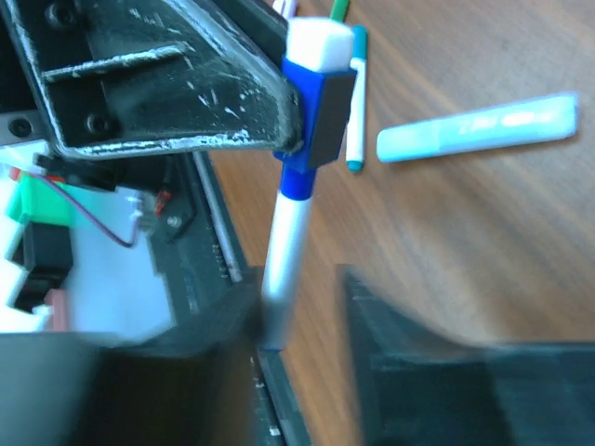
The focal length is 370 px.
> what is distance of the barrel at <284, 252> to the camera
10 centimetres
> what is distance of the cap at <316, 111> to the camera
8 centimetres
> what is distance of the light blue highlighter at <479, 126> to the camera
22 centimetres
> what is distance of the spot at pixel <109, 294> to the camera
58 centimetres
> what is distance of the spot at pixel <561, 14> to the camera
21 centimetres
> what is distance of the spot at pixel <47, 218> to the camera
72 centimetres
